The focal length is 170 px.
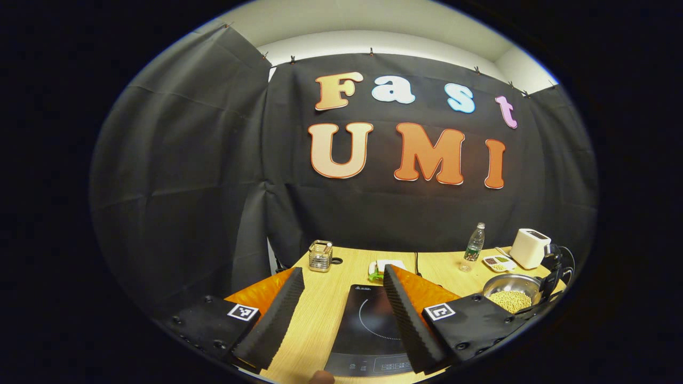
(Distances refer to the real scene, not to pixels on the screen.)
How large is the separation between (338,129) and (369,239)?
64.7 cm

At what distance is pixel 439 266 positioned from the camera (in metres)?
0.563

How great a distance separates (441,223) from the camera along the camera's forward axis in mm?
756

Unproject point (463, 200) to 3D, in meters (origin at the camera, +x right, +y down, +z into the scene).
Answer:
(0.637, 0.028, 0.718)

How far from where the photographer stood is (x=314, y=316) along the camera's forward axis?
31.8 cm

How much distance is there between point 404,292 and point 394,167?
73.1 cm

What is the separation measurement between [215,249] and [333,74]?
1.166 metres

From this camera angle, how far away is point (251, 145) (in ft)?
2.340

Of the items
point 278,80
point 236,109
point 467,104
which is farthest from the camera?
point 278,80

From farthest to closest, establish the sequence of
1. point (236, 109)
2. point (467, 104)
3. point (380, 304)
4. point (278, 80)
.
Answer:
point (278, 80)
point (467, 104)
point (236, 109)
point (380, 304)

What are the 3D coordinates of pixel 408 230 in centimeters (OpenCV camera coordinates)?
(34.1, 19.9, 78.9)

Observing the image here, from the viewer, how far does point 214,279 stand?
46.7cm

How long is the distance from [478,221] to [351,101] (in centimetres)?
101.3

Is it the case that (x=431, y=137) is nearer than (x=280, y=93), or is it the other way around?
(x=431, y=137)

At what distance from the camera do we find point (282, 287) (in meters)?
0.103

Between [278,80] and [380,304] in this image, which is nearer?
[380,304]

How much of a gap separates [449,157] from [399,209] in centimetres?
39.1

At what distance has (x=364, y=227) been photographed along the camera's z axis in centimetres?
82.6

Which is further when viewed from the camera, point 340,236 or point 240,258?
point 340,236

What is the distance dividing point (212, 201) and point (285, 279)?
599 millimetres

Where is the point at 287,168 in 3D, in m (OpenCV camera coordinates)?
(-0.284, -0.162, 0.870)

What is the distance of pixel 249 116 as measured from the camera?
66.7 cm

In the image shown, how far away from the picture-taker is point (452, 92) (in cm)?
64.0
